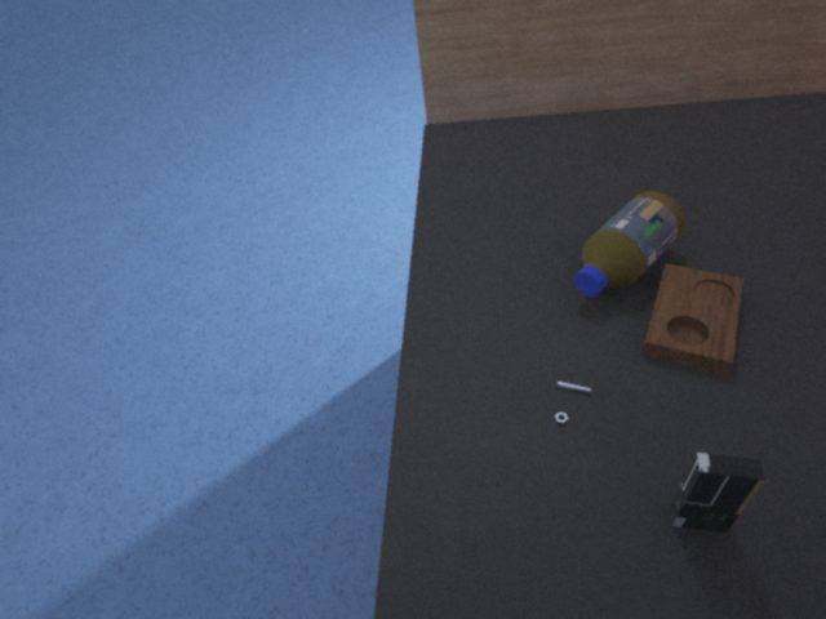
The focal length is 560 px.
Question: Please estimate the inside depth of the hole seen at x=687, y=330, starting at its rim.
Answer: 1.4 cm

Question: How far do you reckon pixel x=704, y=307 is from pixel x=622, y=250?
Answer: 9.7 cm

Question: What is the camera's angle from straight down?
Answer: 44°

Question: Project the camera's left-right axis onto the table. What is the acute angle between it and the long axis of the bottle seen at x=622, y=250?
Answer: 45°

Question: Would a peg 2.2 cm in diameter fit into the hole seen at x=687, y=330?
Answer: yes

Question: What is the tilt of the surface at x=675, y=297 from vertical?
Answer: 90°

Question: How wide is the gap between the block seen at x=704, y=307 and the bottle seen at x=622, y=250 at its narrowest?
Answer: 0.9 cm

